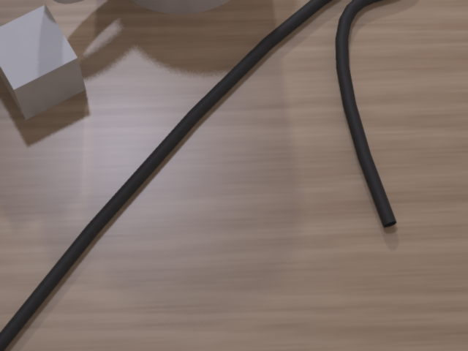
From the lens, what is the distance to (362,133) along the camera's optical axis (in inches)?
19.06

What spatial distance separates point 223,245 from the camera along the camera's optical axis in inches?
18.54

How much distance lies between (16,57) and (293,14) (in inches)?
4.89

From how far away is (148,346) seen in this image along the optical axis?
17.90 inches

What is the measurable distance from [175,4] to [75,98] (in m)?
0.061

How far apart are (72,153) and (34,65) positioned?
4.2cm

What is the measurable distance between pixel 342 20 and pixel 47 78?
13.3cm

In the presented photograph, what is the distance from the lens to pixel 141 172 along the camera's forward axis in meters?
0.477

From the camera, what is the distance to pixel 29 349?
0.454 m

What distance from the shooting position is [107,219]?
0.470m

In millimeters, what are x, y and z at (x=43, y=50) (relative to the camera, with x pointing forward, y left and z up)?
(472, 79, 52)

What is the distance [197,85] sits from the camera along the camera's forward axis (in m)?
0.499

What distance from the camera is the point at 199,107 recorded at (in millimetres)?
488

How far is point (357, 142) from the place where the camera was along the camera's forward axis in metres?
0.483

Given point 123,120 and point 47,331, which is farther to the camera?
point 123,120

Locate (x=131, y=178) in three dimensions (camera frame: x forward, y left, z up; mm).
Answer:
(476, 43, -1)

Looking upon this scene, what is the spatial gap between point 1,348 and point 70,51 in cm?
12.4

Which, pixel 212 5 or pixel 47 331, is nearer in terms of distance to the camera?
pixel 47 331

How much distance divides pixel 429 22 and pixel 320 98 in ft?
0.207

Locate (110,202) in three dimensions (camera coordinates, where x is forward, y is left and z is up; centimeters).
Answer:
(47.2, 5.1, -1.1)
